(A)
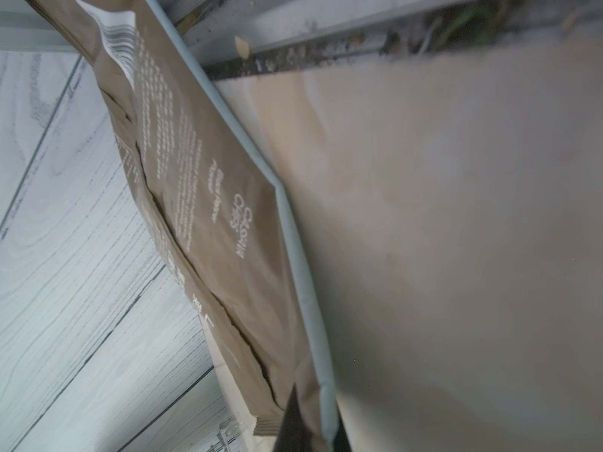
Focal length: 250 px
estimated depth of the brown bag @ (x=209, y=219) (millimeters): 111
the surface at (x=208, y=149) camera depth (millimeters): 93
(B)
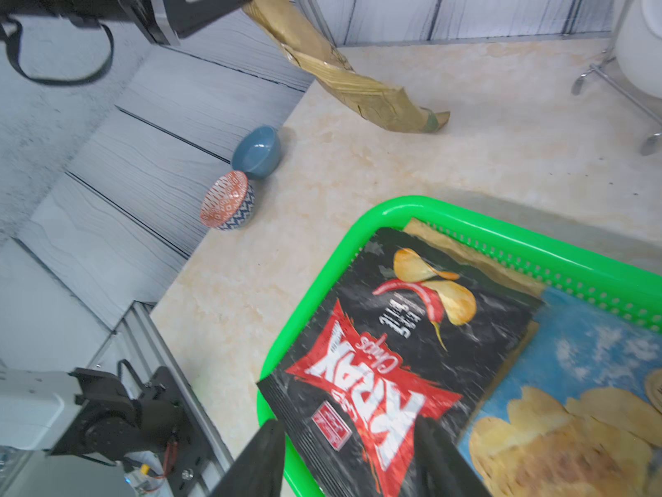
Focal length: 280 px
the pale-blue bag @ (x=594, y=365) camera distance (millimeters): 158
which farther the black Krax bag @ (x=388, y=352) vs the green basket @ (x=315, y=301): green basket
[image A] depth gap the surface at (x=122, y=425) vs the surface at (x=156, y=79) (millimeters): 268
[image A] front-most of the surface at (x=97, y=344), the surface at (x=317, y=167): surface at (x=317, y=167)
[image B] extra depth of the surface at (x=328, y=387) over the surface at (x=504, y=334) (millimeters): 54
